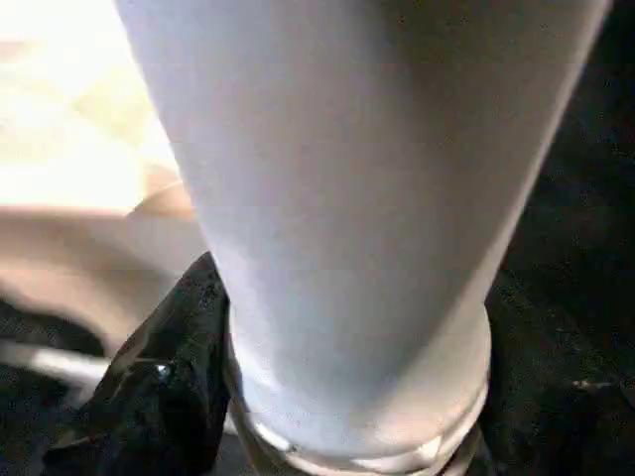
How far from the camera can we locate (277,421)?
0.241 ft

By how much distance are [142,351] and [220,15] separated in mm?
54

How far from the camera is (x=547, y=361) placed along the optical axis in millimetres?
64

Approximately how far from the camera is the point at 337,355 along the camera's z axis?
6.2 cm

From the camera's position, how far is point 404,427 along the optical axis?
70mm

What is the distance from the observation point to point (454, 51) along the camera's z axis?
0.037 meters

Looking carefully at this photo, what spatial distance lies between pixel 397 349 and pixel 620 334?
162mm

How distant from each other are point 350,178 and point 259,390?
0.047 metres

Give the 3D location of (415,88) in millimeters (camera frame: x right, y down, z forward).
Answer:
(10, -15, 39)

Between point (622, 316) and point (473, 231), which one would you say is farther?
point (622, 316)

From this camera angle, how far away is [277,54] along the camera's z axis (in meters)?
0.037

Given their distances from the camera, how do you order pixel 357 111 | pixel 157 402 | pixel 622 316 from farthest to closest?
pixel 622 316 → pixel 157 402 → pixel 357 111

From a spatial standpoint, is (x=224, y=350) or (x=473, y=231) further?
(x=224, y=350)

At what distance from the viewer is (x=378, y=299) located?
0.055m

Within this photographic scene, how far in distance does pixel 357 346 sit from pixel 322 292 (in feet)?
0.039

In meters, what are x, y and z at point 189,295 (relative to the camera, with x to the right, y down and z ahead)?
(-0.025, 0.011, 0.079)

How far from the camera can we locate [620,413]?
55 mm

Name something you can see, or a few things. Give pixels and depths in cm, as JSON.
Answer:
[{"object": "leg", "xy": [347, 199], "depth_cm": 4.6}]
